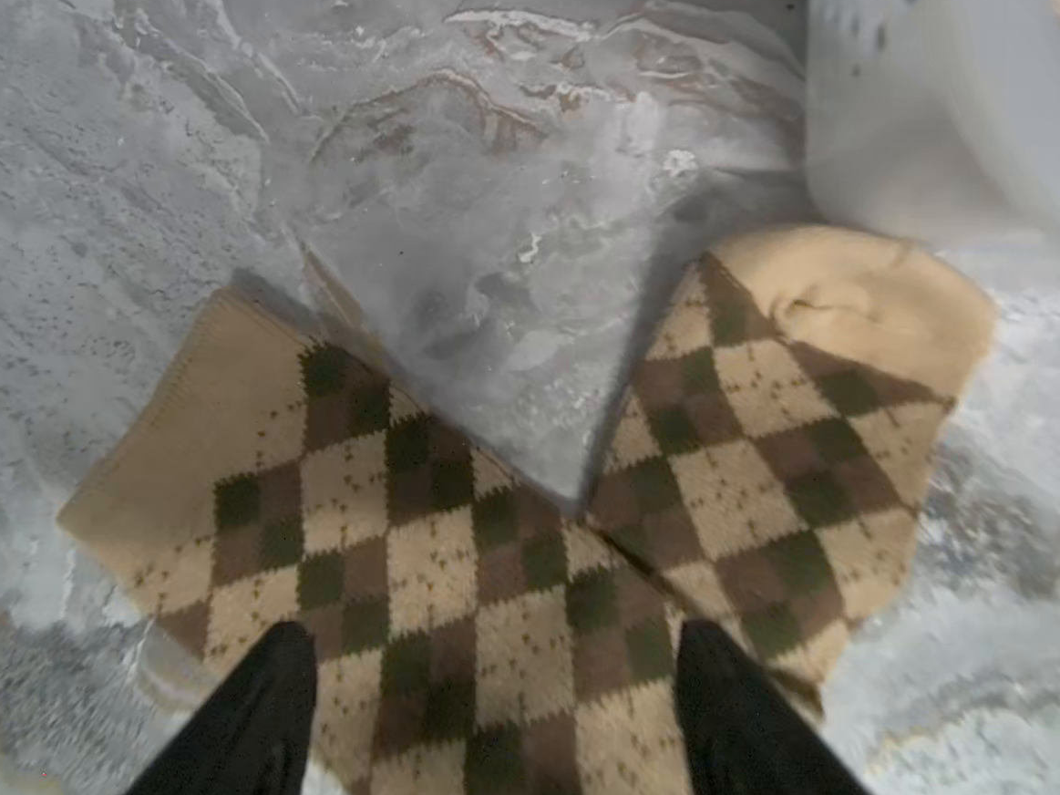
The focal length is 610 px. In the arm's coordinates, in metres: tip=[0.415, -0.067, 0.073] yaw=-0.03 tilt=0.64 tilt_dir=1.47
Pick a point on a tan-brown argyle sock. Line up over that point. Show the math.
Tan-brown argyle sock: at (489, 518)
Going straight down, the gripper lands at: (490, 578)
Offset right in the image ≈ 0.000 m
Offset up in the image ≈ 0.013 m
Image right, in the arm's axes = (cos(yaw), sin(yaw)) = (cos(-0.03), sin(-0.03)) = (1.000, -0.030)
Image up, in the arm's axes = (-sin(yaw), cos(yaw)) = (0.030, 1.000)
Move = offset right × image right + offset up × image up = 0.000 × (1.000, -0.030) + 0.013 × (0.030, 1.000) = (0.000, 0.013) m
Target = tip + move = (0.415, -0.067) + (0.000, 0.013) = (0.415, -0.054) m
Distance to move = √(0.000² + 0.013²) = 0.013 m
Lined up before the move (within 0.02 m)? 0.013 < 0.02, so yes
